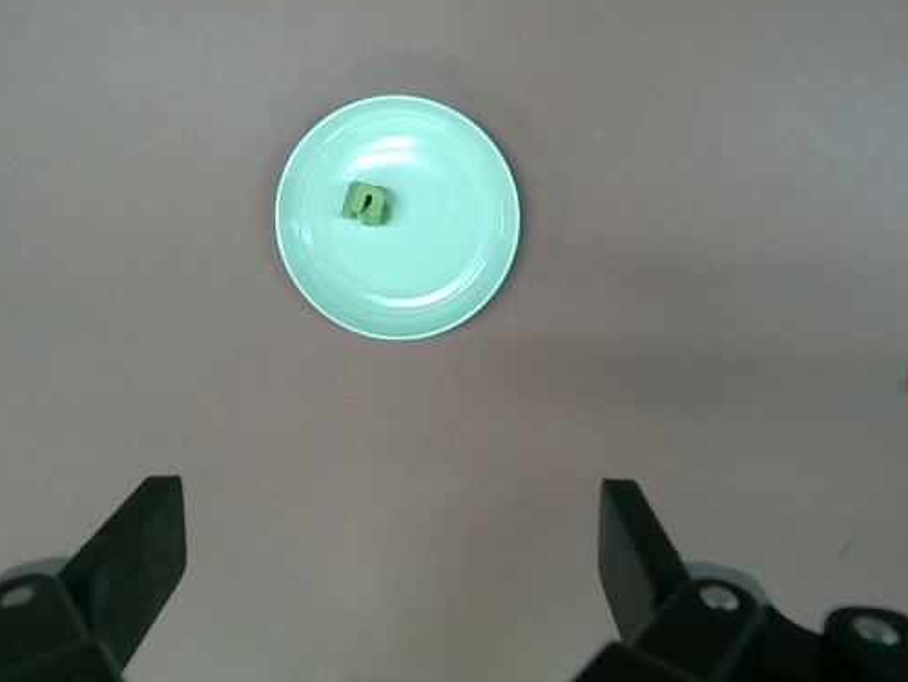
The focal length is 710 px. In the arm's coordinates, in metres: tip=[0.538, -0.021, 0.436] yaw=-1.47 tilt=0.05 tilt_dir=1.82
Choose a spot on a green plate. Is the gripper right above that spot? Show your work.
Green plate: at (407, 276)
Spot straight below the gripper: (451, 275)
Error right in the picture ~ -0.037 m
Error up in the picture ~ 0.000 m
Picture right, in the arm's axes = (cos(yaw), sin(yaw)) = (cos(-1.47), sin(-1.47)) = (0.101, -0.995)
Picture up, in the arm's axes = (-sin(yaw), cos(yaw)) = (0.995, 0.101)
Move = error right * picture right + error up * picture up = -0.037 * (0.101, -0.995) + 0.000 * (0.995, 0.101) = (-0.004, 0.037) m
Goal = tip + move = (0.538, -0.021) + (-0.004, 0.037) = (0.534, 0.016) m
Distance to move = sqrt((-0.004)**2 + 0.037**2) = 0.037 m
Lined up (within 0.02 m)? 0.037 >= 0.02, so no
